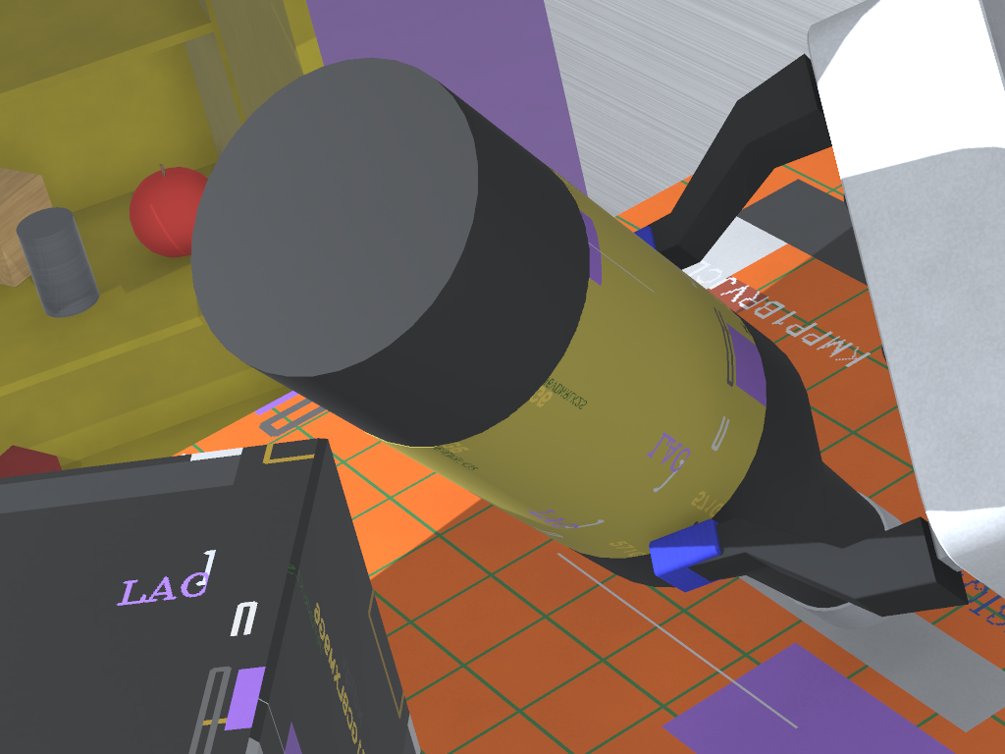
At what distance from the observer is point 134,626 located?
11.71 inches

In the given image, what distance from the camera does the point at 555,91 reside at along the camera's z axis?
290.1 centimetres

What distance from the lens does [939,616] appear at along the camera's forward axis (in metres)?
0.710

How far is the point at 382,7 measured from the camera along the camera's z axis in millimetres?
3142

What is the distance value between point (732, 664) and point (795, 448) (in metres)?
0.123

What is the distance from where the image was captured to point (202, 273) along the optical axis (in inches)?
20.59

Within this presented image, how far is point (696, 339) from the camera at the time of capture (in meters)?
0.566

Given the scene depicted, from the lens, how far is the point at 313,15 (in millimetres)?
3162

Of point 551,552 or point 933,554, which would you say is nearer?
point 933,554

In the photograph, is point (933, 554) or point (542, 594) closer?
point (933, 554)

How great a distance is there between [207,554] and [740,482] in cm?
29.2

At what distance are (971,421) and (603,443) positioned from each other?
0.068 m

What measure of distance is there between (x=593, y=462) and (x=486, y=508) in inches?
9.29

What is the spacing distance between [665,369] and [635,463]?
2.0 centimetres

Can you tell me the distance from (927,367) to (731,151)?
0.267 feet

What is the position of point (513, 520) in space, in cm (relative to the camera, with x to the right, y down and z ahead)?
(0.3, 3.8, 77.9)

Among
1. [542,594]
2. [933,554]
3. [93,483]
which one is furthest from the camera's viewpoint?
[542,594]

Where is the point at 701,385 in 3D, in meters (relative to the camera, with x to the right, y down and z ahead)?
(0.038, 0.002, 0.566)

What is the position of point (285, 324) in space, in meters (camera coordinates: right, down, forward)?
(-0.038, -0.009, 0.509)

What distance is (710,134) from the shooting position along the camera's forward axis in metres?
1.789

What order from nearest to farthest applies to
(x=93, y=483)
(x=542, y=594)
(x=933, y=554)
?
(x=93, y=483)
(x=933, y=554)
(x=542, y=594)

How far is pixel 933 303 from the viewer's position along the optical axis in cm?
55.1
